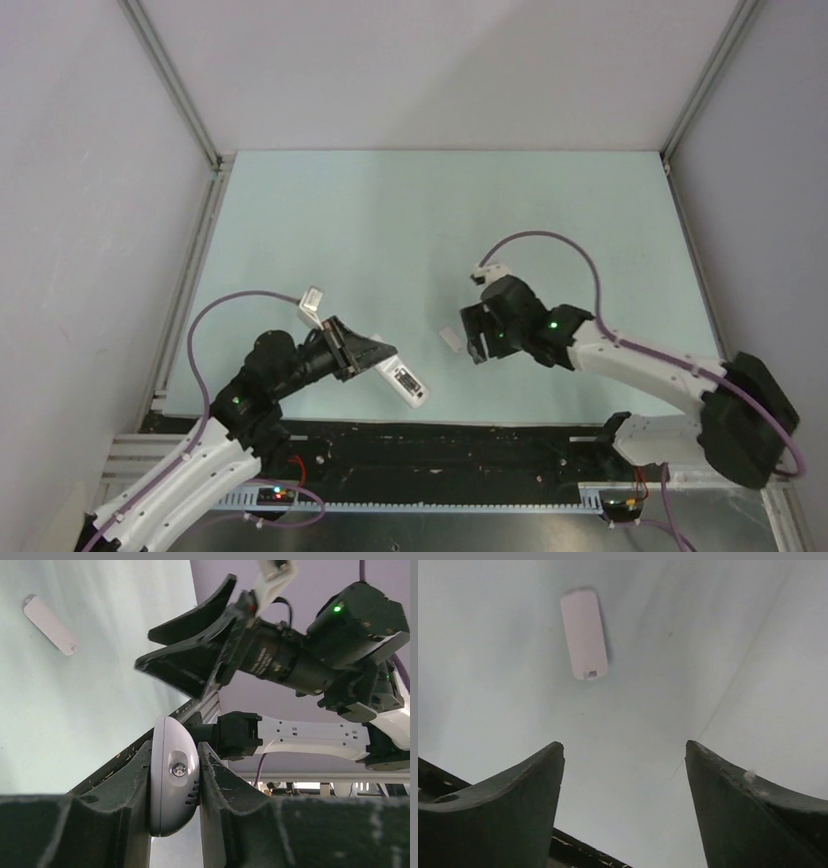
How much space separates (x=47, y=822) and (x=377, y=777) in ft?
3.159

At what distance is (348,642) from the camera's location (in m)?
0.244

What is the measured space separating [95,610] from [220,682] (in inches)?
7.51

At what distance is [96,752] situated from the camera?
32.3 centimetres

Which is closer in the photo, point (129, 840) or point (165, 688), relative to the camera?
point (129, 840)

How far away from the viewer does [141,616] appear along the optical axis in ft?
1.475

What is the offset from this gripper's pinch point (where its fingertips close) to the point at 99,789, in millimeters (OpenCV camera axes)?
(-19, 4, -65)

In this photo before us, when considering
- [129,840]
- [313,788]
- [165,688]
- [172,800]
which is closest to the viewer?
[129,840]

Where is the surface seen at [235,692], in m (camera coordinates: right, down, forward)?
(0.087, -0.063, 0.825)

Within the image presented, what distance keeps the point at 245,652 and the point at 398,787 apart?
0.863 m

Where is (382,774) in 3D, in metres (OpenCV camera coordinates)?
(0.499, 0.171, 0.817)

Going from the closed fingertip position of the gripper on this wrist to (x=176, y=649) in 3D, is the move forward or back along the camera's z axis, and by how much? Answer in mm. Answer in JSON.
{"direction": "forward", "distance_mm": 116}

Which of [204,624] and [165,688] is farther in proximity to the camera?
[165,688]

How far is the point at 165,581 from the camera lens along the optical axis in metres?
0.550

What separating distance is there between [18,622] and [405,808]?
0.965ft

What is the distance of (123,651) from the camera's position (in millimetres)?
390

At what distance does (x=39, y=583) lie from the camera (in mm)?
260

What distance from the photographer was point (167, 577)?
561 millimetres

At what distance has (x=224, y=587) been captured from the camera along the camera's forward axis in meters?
0.300

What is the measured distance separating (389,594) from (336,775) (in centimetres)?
50.0

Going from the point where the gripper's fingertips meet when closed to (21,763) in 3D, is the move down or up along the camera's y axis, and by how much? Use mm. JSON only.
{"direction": "down", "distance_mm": 25}

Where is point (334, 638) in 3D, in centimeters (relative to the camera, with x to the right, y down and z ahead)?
(11.2, -6.6, 25.0)

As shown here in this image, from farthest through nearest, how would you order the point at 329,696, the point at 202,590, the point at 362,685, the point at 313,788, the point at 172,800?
the point at 313,788 > the point at 202,590 > the point at 329,696 > the point at 362,685 > the point at 172,800

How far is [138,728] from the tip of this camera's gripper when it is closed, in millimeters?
281

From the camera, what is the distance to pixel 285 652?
28.1 centimetres

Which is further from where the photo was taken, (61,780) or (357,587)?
(61,780)

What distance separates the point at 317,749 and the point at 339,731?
51 millimetres
